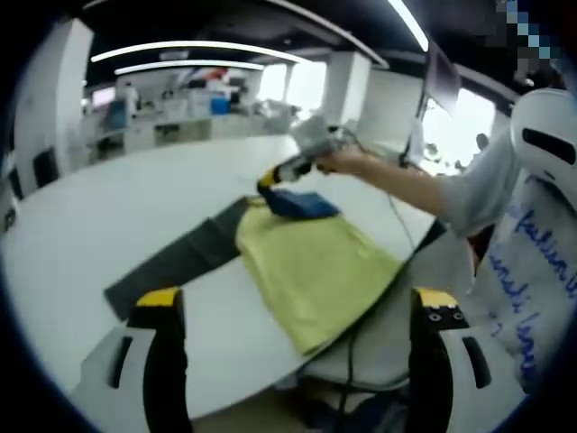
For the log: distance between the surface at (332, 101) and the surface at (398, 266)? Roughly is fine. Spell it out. sixteen feet
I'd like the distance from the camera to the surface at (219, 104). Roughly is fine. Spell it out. seven feet
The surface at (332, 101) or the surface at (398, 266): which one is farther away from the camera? the surface at (332, 101)
